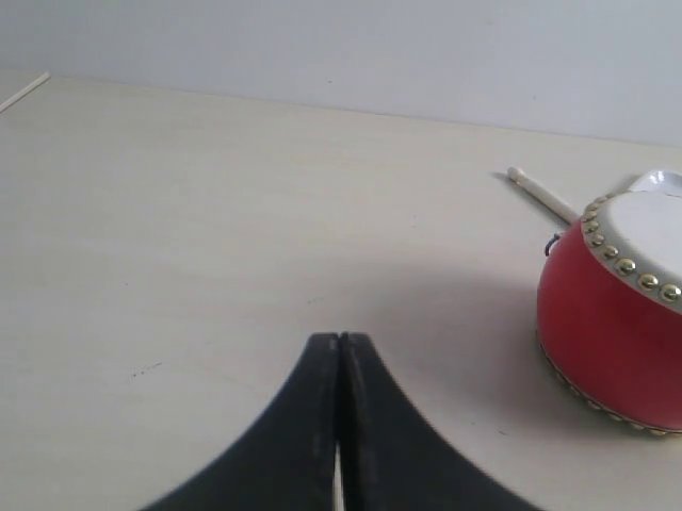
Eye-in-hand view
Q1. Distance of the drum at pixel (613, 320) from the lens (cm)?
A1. It's 28.8 centimetres away.

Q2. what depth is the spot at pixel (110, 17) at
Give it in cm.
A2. 61.6 centimetres, roughly.

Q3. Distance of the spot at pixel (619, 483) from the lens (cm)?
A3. Roughly 28.9 centimetres from the viewpoint.

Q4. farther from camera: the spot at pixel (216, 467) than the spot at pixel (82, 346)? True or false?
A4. False.

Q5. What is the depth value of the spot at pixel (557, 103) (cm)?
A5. Depth: 64.8 centimetres.

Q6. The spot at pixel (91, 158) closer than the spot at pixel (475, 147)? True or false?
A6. True.

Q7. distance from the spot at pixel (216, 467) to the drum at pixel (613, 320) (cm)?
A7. I'd say 27.6 centimetres.

